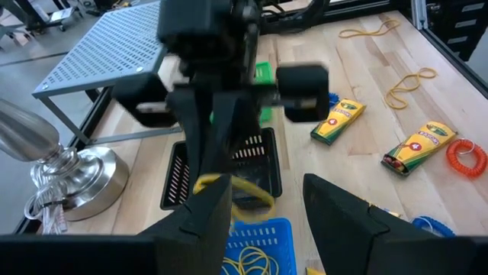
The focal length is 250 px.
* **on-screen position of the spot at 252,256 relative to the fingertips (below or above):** below
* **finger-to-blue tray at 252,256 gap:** 22.0 cm
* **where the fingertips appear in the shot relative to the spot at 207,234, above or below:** above
